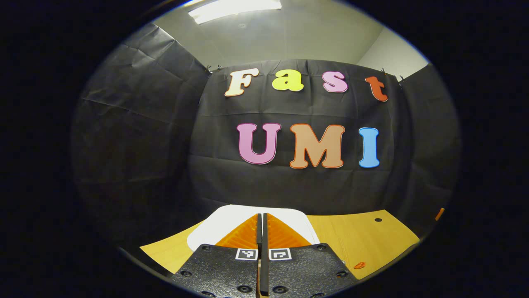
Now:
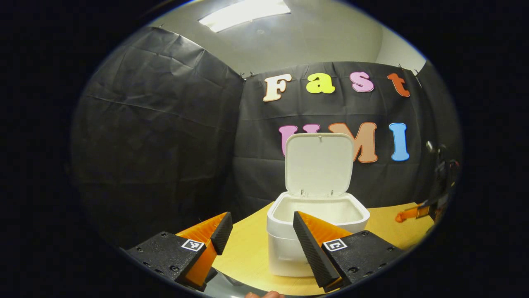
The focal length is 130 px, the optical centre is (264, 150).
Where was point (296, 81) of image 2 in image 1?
[263, 77]
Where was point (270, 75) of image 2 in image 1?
[237, 69]
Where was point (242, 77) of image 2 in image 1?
[208, 70]
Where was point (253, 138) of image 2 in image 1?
[209, 135]
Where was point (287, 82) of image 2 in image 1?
[252, 76]
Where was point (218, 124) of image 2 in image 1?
[172, 120]
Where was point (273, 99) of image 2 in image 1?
[235, 94]
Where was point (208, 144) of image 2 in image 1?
[159, 141]
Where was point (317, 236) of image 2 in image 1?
on the gripper
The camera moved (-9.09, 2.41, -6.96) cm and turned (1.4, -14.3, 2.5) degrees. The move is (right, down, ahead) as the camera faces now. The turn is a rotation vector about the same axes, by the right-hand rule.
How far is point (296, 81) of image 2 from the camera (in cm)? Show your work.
Match in image 1: (263, 77)
Lens distortion: too large to triangulate
Depth by eye ≈ 93.0 cm
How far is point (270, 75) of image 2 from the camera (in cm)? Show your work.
Match in image 1: (237, 69)
Lens distortion: too large to triangulate
Depth by eye ≈ 104.7 cm
